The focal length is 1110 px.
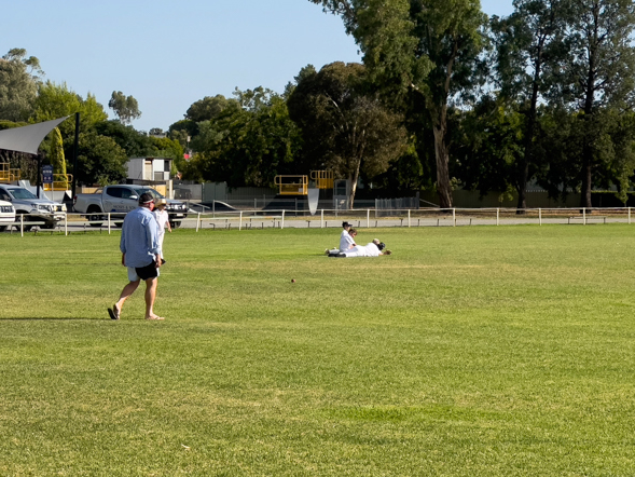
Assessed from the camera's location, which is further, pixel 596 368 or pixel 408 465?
pixel 596 368

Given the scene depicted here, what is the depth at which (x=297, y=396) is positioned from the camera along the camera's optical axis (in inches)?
377

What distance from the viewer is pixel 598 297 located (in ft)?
60.9

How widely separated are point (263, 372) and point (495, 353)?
277 cm

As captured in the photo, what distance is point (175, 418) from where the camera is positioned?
343 inches

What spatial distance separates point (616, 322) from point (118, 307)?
6.69m

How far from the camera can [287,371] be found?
1084 centimetres

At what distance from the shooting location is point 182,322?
14.9 metres

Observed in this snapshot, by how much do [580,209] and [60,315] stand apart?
166 ft

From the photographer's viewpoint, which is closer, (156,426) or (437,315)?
(156,426)

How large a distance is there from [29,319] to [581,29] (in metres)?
64.3

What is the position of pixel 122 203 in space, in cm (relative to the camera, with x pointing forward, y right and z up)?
(5274, -930, 167)

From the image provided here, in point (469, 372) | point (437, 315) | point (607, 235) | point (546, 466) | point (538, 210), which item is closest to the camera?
point (546, 466)

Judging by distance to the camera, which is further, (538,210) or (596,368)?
(538,210)

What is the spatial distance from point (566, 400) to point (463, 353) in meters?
2.74

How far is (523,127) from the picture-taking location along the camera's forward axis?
8001 centimetres

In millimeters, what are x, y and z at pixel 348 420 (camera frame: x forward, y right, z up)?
(8648, 242, -1409)

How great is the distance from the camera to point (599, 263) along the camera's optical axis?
27.2 metres

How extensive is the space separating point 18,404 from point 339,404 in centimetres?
266

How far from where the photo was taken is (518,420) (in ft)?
28.3

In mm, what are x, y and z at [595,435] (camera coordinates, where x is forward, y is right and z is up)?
(8112, 2011, -1423)

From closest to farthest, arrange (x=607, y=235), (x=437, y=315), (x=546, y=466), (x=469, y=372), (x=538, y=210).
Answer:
(x=546, y=466)
(x=469, y=372)
(x=437, y=315)
(x=607, y=235)
(x=538, y=210)

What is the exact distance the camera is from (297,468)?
7202 mm
